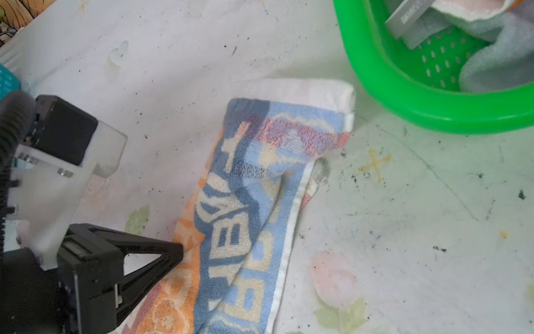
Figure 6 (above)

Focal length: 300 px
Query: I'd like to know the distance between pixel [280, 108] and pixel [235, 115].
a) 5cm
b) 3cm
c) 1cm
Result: a
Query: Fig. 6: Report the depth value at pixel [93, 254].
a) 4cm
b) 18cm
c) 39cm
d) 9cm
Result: b
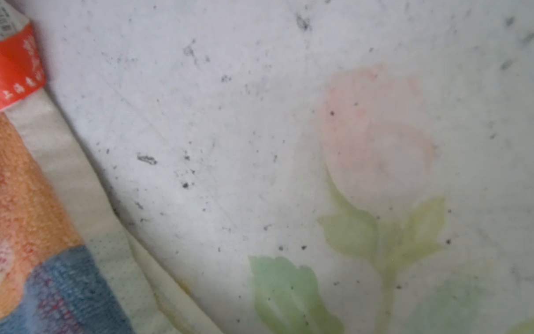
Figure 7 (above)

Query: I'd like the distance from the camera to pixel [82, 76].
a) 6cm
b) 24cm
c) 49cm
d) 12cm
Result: d
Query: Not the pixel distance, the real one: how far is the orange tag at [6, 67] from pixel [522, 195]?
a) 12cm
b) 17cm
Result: b
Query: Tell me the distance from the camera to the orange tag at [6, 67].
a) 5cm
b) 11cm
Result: b
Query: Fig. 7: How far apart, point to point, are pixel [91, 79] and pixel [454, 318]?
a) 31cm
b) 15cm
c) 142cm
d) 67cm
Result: b
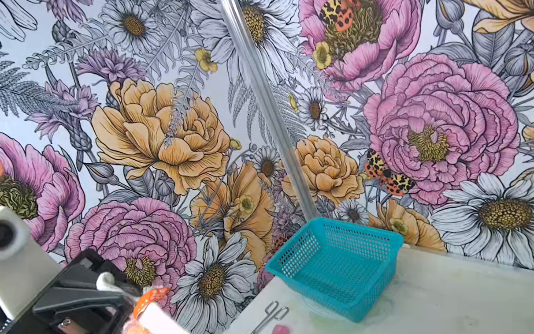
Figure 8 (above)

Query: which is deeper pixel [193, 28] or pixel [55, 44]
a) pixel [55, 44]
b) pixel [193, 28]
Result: b
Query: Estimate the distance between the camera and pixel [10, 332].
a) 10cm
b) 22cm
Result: b
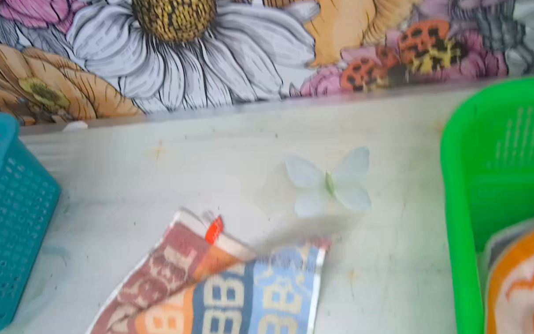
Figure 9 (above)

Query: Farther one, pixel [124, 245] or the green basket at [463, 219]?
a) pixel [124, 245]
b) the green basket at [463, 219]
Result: a
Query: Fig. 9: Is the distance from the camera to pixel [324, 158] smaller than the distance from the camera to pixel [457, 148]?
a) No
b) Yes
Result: a
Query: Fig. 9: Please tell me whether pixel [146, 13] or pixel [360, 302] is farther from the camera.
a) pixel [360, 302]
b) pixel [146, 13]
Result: b
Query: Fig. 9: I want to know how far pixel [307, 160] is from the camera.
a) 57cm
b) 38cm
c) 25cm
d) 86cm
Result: b
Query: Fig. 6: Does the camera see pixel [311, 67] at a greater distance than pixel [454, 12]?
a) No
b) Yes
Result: b
